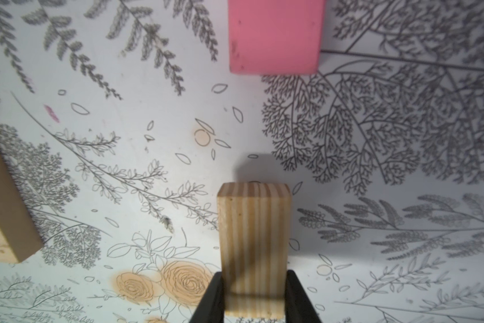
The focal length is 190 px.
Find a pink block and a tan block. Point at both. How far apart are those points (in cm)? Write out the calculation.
Pink block: at (274, 35), depth ≈ 6.0 cm
Tan block: at (253, 246), depth ≈ 8.1 cm
Offset across the image ≈ 7.0 cm
Depth offset = 8.1 - 6.0 = 2.1 cm
Straight-line distance = √(offset across the image² + depth offset²) = √(7.0² + 2.1²) = 7.3 cm
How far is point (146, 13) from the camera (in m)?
0.07
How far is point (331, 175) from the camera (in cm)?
9.0
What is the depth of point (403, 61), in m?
0.07
